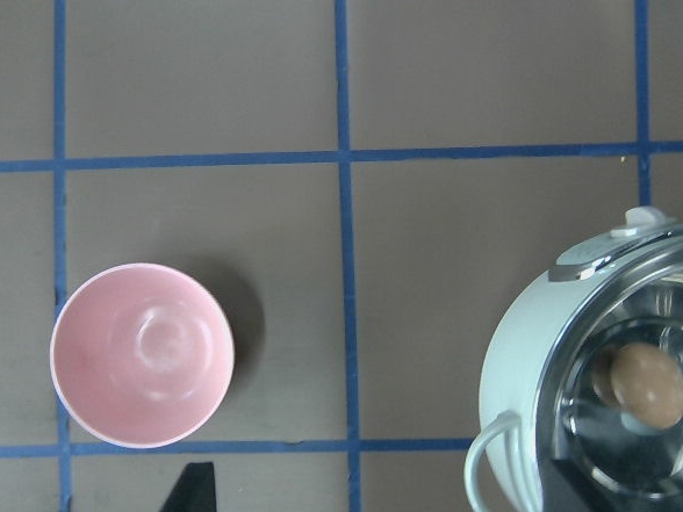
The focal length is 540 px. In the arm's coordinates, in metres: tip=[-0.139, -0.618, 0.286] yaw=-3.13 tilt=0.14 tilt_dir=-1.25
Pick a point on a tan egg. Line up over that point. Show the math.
Tan egg: pixel (647, 380)
Going straight down, the gripper lands at: (364, 360)
Offset right in the image ~ 0.187 m
Offset up in the image ~ -0.004 m
Image right, in the arm's axes = (cos(yaw), sin(yaw)) = (cos(-3.13), sin(-3.13)) = (-1.000, -0.012)
Image up, in the arm's axes = (-sin(yaw), cos(yaw)) = (0.012, -1.000)
Move = offset right * image right + offset up * image up = 0.187 * (-1.000, -0.012) + (-0.004) * (0.012, -1.000) = (-0.187, 0.002) m
Target = tip + move = (-0.139, -0.618) + (-0.187, 0.002) = (-0.326, -0.616) m
Distance to move = sqrt((-0.187)**2 + 0.002**2) = 0.187 m
Lined up to begin with (within 0.02 m)? 0.187 >= 0.02, so no
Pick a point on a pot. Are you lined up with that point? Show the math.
Pot: pixel (590, 438)
Going straight down, the gripper lands at: (364, 360)
Offset right in the image ~ 0.159 m
Offset up in the image ~ -0.050 m
Image right, in the arm's axes = (cos(yaw), sin(yaw)) = (cos(-3.13), sin(-3.13)) = (-1.000, -0.012)
Image up, in the arm's axes = (-sin(yaw), cos(yaw)) = (0.012, -1.000)
Move = offset right * image right + offset up * image up = 0.159 * (-1.000, -0.012) + (-0.050) * (0.012, -1.000) = (-0.160, 0.048) m
Target = tip + move = (-0.139, -0.618) + (-0.160, 0.048) = (-0.299, -0.570) m
Distance to move = sqrt((-0.160)**2 + 0.048**2) = 0.167 m
Lined up (within 0.02 m)? 0.167 >= 0.02, so no
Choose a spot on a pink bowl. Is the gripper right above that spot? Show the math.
Pink bowl: pixel (141, 347)
Going straight down, the gripper lands at: (364, 360)
Offset right in the image ~ -0.183 m
Offset up in the image ~ 0.012 m
Image right, in the arm's axes = (cos(yaw), sin(yaw)) = (cos(-3.13), sin(-3.13)) = (-1.000, -0.012)
Image up, in the arm's axes = (-sin(yaw), cos(yaw)) = (0.012, -1.000)
Move = offset right * image right + offset up * image up = -0.183 * (-1.000, -0.012) + 0.012 * (0.012, -1.000) = (0.183, -0.010) m
Target = tip + move = (-0.139, -0.618) + (0.183, -0.010) = (0.044, -0.628) m
Distance to move = sqrt(0.183**2 + (-0.010)**2) = 0.183 m
Lined up (within 0.02 m)? 0.183 >= 0.02, so no
